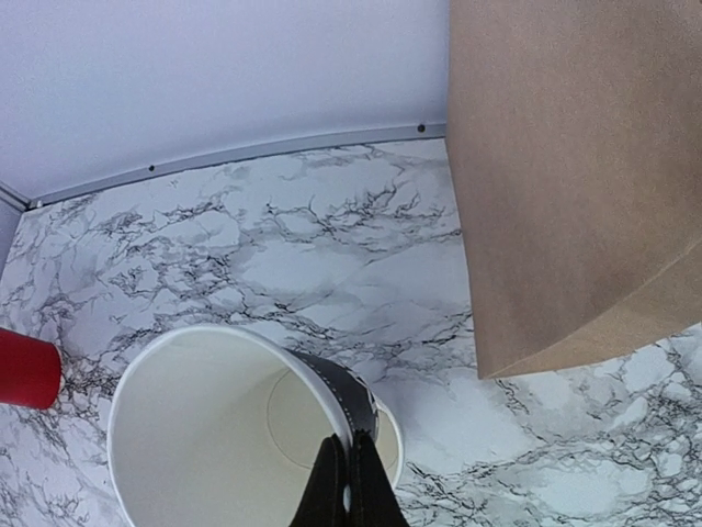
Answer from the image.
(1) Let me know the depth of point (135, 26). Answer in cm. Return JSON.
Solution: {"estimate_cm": 30.2}
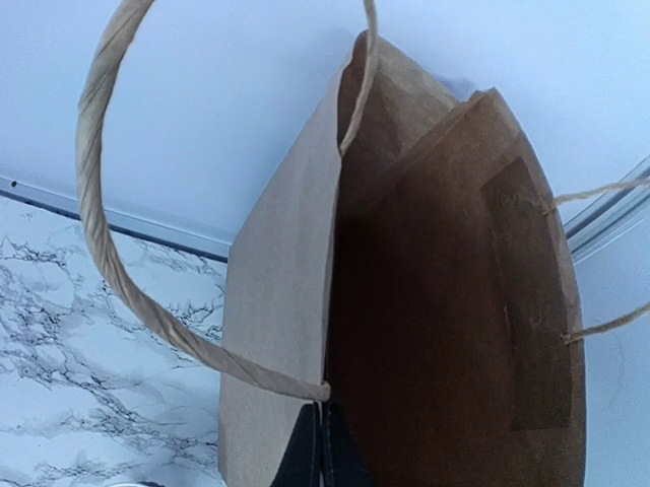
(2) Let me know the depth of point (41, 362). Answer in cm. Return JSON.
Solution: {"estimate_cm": 30.6}
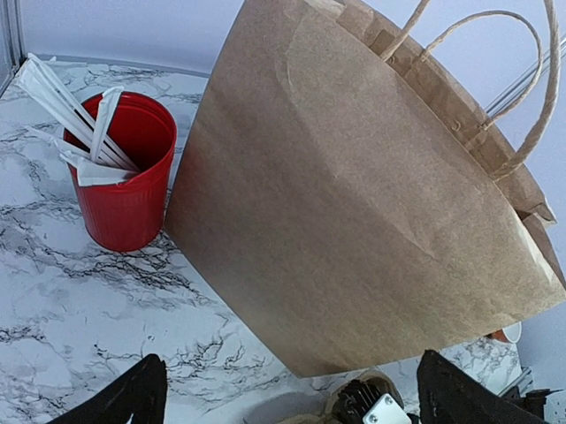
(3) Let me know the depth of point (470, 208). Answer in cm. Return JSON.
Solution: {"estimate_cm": 12.4}
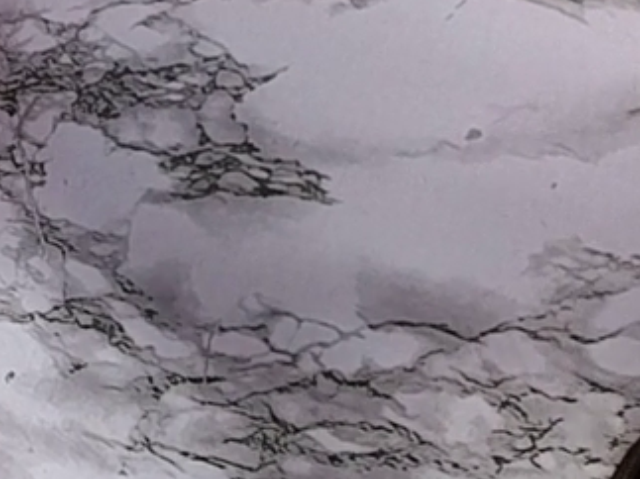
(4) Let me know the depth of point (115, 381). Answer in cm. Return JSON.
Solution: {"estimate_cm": 24.1}
